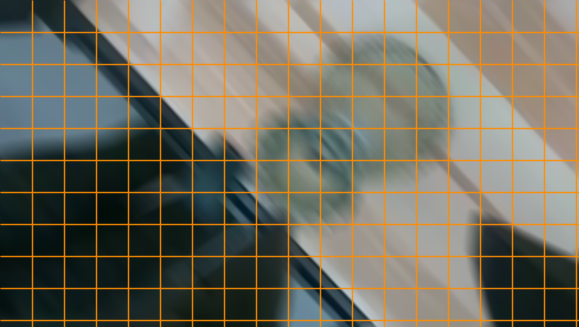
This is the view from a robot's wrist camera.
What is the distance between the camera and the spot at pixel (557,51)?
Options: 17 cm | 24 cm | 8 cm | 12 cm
17 cm
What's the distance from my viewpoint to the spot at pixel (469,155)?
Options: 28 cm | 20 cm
20 cm
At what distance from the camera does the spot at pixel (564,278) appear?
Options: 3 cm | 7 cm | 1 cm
7 cm
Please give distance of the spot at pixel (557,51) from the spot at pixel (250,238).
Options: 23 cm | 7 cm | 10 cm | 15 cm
15 cm
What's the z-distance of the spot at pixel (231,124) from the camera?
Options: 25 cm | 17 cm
25 cm
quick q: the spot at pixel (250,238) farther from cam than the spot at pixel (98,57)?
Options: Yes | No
No
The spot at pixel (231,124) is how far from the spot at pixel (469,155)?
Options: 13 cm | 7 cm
13 cm
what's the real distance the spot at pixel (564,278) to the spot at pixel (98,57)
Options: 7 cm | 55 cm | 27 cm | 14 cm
27 cm
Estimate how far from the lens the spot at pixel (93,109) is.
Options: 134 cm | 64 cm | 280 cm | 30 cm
134 cm
